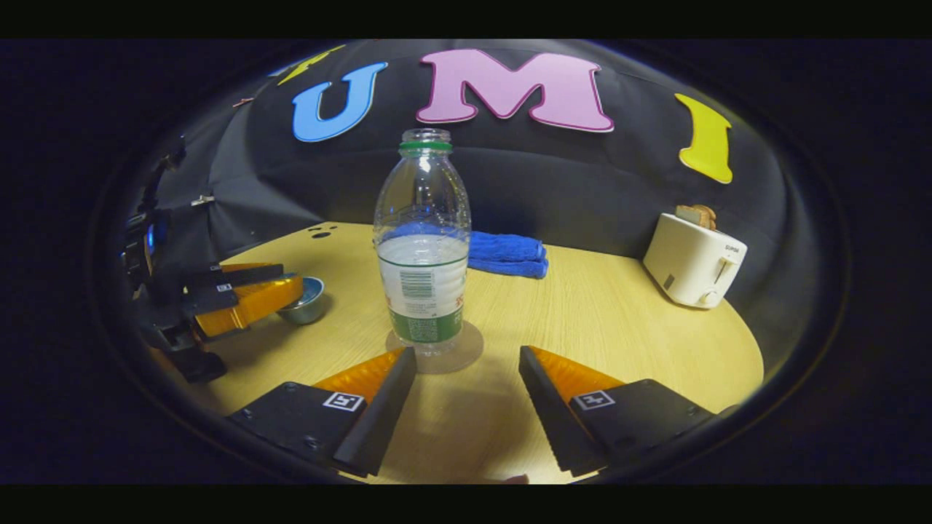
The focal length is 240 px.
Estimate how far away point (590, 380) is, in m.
0.095
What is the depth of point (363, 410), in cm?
7.5
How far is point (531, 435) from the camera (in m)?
0.137
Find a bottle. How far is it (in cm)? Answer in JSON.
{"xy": [422, 224], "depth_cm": 14.2}
